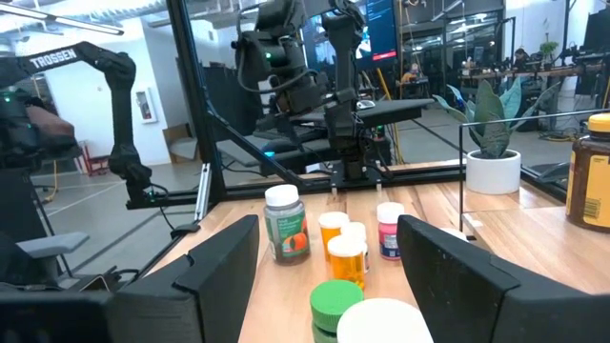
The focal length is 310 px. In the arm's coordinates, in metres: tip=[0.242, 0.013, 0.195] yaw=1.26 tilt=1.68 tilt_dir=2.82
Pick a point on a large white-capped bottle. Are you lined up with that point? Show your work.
Large white-capped bottle: at (381, 322)
Spot straight below the gripper: below the image
Error right in the image ~ 0.025 m
Error up in the image ~ 0.053 m
Image right, in the arm's axes = (cos(yaw), sin(yaw)) = (cos(1.26), sin(1.26)) = (0.306, 0.952)
Image up, in the arm's axes = (-sin(yaw), cos(yaw)) = (-0.952, 0.306)
Move = error right * image right + error up * image up = 0.025 * (0.306, 0.952) + 0.053 * (-0.952, 0.306) = (-0.043, 0.040) m
Target = tip + move = (0.242, 0.013) + (-0.043, 0.040) = (0.199, 0.053) m
Distance to move = sqrt((-0.043)**2 + 0.040**2) = 0.059 m
Lined up (within 0.02 m)? 0.059 >= 0.02, so no
